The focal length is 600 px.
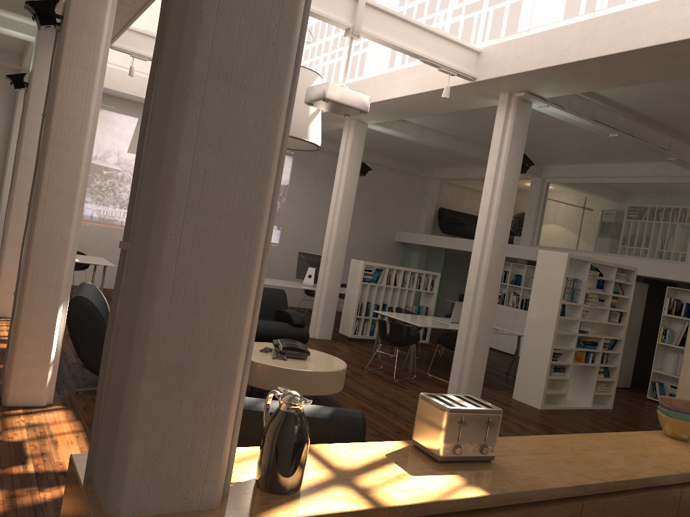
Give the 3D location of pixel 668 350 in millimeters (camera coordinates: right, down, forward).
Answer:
(7052, 2003, 13015)

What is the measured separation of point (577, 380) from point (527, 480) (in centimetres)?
891

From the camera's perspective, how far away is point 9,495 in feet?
14.2

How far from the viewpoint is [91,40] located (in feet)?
20.1

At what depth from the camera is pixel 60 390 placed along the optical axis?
689 cm

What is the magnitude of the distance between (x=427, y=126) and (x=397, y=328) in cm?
590

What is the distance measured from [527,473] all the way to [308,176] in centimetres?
1605

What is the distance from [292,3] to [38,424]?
5206 mm

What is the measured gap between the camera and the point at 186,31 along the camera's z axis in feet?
6.50

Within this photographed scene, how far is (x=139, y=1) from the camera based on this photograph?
8128 mm

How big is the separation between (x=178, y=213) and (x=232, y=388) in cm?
67

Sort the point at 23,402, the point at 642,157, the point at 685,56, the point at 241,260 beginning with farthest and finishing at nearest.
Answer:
the point at 642,157
the point at 685,56
the point at 23,402
the point at 241,260

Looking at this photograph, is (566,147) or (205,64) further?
(566,147)

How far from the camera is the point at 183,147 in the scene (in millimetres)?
1984

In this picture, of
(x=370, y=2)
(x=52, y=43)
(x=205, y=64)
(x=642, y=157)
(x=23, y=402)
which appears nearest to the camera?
(x=205, y=64)

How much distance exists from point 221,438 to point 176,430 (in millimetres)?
175

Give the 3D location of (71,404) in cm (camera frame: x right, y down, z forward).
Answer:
(-295, 158, 646)

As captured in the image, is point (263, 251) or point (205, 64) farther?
point (263, 251)

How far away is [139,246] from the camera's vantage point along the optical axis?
2103mm

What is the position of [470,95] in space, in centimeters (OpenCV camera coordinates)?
(208, -270, 989)

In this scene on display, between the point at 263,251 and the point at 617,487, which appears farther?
the point at 617,487

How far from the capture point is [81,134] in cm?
616

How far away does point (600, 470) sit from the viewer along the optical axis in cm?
344
